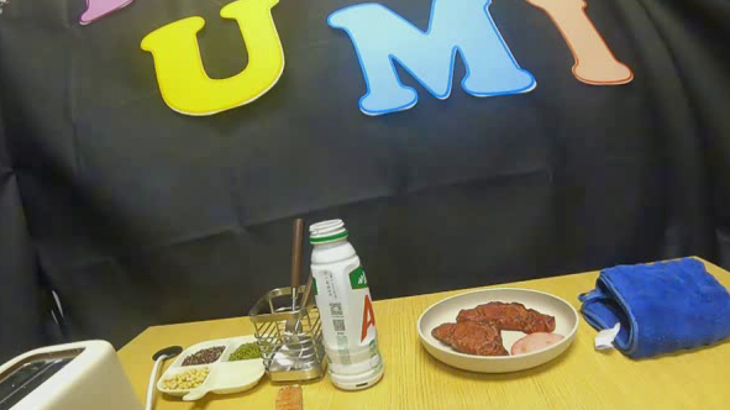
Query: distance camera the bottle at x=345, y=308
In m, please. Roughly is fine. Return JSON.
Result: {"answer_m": 0.41}
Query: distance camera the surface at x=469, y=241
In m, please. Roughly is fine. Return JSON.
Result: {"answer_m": 0.79}
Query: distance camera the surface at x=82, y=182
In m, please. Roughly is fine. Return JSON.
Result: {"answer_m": 0.78}
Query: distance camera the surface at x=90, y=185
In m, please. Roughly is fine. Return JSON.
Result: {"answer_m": 0.78}
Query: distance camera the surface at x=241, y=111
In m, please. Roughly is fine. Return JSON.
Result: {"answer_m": 0.81}
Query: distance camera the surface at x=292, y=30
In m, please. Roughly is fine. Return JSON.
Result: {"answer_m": 0.81}
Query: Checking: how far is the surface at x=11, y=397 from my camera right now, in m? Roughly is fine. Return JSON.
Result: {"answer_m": 0.16}
